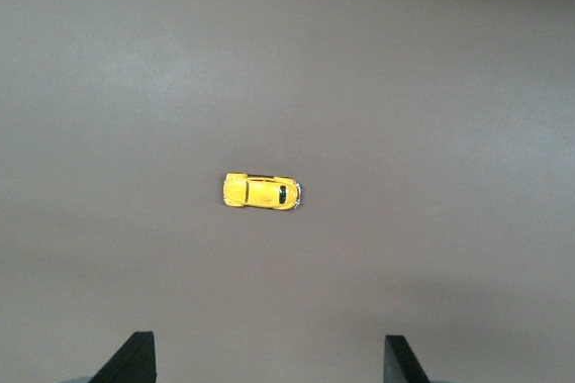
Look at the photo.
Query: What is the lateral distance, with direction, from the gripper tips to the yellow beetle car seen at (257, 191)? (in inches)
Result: left: 1.7 in
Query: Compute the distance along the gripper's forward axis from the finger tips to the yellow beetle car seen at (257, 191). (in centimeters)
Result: about 37.8 cm
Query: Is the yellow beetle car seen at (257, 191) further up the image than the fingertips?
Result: yes
